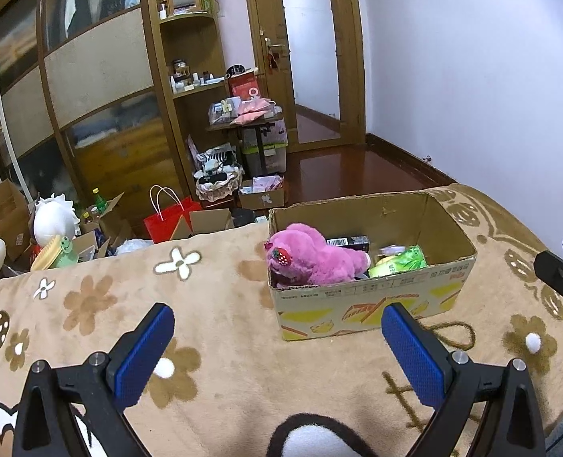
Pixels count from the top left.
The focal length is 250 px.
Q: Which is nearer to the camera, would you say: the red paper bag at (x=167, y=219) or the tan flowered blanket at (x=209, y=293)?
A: The tan flowered blanket
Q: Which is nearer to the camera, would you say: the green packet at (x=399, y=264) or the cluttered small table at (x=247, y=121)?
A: The green packet
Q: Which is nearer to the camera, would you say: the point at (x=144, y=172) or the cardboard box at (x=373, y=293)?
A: The cardboard box at (x=373, y=293)
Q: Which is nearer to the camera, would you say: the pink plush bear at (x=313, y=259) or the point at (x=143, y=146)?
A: The pink plush bear at (x=313, y=259)
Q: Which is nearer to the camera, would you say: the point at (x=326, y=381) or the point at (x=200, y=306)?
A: The point at (x=326, y=381)
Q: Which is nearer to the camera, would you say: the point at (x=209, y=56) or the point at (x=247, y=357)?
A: The point at (x=247, y=357)
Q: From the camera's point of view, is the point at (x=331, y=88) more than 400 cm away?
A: No
